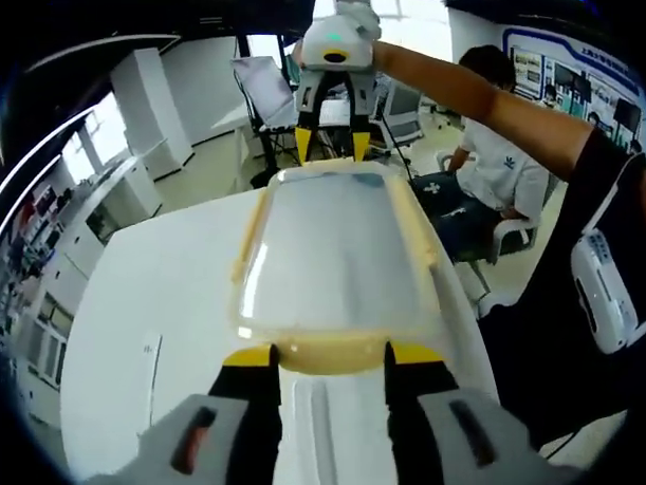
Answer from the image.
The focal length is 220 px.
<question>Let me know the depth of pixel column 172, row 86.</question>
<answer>Approx. 294.4 cm</answer>
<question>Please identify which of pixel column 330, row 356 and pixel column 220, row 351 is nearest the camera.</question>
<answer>Pixel column 330, row 356</answer>
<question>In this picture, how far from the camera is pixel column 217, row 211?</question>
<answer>Approx. 59.3 cm</answer>
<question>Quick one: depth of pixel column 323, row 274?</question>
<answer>Approx. 16.0 cm</answer>
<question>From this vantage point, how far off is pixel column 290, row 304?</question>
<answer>Approx. 14.6 cm</answer>
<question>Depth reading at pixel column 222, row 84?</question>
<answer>Approx. 324.3 cm</answer>
